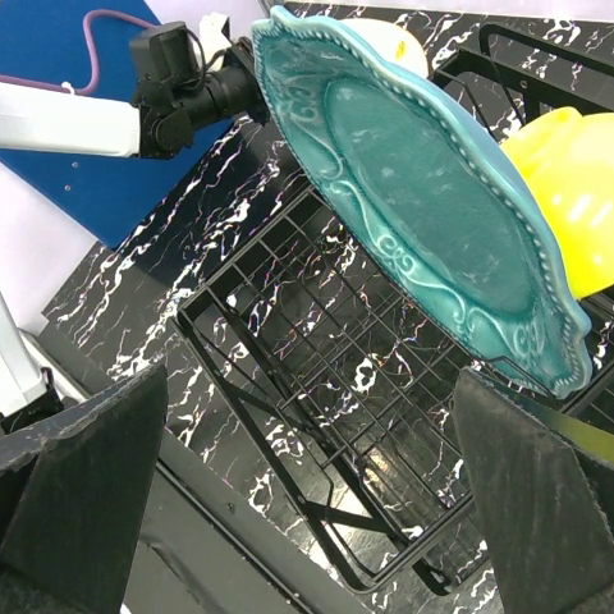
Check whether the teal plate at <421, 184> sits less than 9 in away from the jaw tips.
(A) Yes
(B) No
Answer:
A
